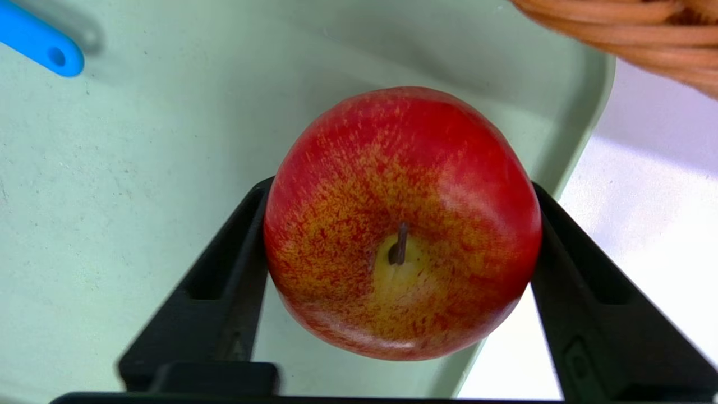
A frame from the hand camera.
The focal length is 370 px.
Query: Is the tray or the round red-and-yellow apple the nearer one?
Result: Of the tray and the round red-and-yellow apple, the lower depth value goes to the round red-and-yellow apple.
Query: Tell me how wide the round red-and-yellow apple is. [inches]
Result: The real-world width of the round red-and-yellow apple is close to 2.5 in.
